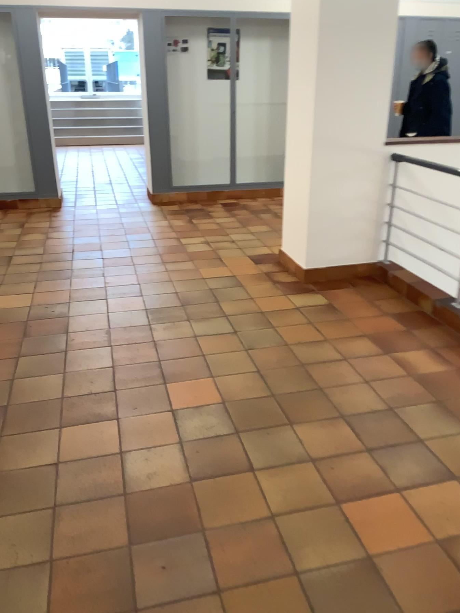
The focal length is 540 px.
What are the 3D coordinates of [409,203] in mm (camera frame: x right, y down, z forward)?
(1377, -786, 4133)

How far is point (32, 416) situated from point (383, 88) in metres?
3.09

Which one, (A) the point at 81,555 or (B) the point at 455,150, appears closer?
(A) the point at 81,555

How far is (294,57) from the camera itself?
3903 millimetres

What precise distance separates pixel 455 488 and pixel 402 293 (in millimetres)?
1978

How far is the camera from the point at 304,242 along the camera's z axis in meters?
4.12

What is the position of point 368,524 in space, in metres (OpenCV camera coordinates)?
(0.49, 0.77, 1.94)

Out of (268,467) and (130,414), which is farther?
(130,414)

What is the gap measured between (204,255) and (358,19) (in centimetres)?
216

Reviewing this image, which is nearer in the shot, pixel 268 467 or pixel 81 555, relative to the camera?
pixel 81 555

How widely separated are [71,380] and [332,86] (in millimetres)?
2559

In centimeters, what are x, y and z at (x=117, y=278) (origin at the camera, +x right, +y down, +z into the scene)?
(-88, -22, 423)

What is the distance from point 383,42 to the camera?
363 cm

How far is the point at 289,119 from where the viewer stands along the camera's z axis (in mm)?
4092

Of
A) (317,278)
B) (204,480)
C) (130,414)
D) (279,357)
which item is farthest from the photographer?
(317,278)

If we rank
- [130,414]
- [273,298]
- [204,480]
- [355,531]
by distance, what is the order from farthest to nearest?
[273,298] > [130,414] > [204,480] > [355,531]

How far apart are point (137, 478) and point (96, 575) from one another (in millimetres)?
458

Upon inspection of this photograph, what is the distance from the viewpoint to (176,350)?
10.3 feet

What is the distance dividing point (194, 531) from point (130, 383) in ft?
3.48

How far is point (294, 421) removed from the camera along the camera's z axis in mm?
2507

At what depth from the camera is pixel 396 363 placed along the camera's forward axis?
3.01 metres

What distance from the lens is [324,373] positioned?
9.54 ft

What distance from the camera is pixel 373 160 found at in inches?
155
